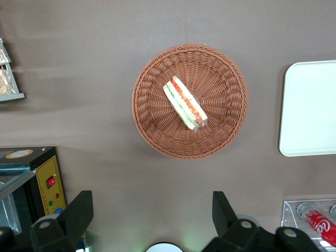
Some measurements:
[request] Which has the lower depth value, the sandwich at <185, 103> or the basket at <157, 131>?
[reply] the sandwich
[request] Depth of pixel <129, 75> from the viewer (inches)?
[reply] 21.6 inches
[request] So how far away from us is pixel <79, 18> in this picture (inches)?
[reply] 20.2 inches
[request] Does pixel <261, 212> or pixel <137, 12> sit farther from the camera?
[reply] pixel <261, 212>
